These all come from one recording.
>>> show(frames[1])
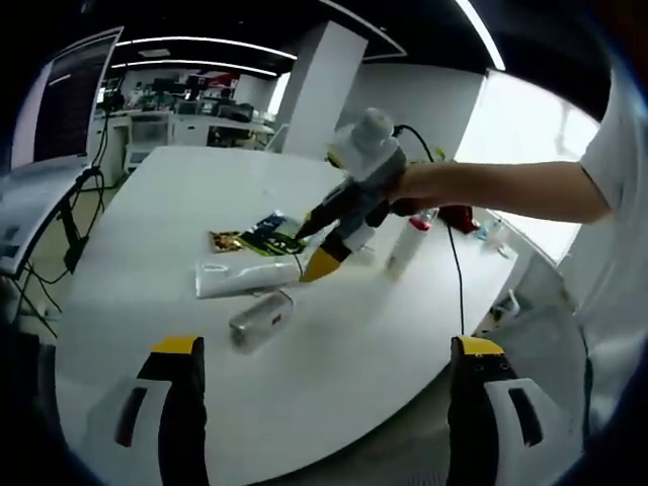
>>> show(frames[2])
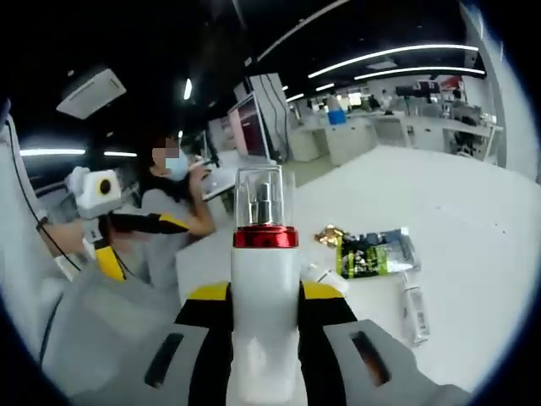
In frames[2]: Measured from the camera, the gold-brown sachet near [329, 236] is 37.6 cm away.
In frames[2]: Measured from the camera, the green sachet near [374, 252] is 28.4 cm away.
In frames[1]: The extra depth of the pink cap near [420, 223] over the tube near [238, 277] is 8.2 cm.
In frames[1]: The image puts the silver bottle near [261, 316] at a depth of 22.9 cm.
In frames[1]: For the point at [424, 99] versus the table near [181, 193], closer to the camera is the table near [181, 193].
